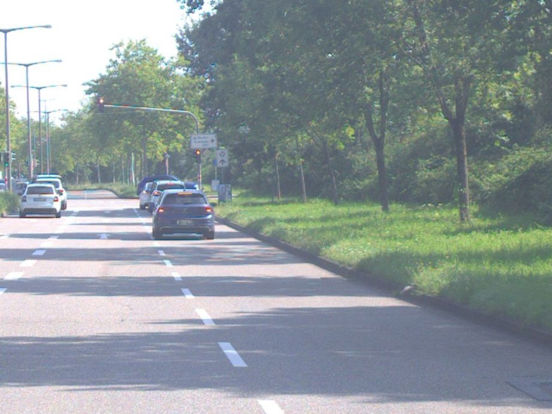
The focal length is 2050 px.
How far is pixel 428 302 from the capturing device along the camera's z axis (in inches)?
1088

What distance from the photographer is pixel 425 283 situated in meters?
30.1

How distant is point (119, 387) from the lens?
15.7 meters

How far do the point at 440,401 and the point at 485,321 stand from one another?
9.28m

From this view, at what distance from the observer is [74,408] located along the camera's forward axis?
1401 cm

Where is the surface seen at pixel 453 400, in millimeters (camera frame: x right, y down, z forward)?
(1268, 1378, 14793)

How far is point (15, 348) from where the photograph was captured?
19268mm

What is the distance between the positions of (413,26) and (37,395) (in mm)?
39691

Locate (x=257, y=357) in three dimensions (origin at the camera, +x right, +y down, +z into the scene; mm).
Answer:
(-164, 1333, 18362)

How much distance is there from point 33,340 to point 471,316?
674cm

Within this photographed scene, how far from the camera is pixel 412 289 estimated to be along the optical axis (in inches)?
1183

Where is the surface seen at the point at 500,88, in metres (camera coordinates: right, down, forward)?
(5.19, -2.73, 47.96)

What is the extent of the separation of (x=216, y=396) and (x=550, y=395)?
2514 mm

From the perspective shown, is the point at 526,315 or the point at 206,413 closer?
the point at 206,413

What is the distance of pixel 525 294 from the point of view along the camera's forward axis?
23.1 meters

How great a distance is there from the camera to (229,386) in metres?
15.8

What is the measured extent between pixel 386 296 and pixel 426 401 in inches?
577

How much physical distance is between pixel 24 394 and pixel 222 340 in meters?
5.76

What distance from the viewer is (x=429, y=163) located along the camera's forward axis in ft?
256

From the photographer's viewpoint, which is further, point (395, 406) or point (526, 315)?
point (526, 315)
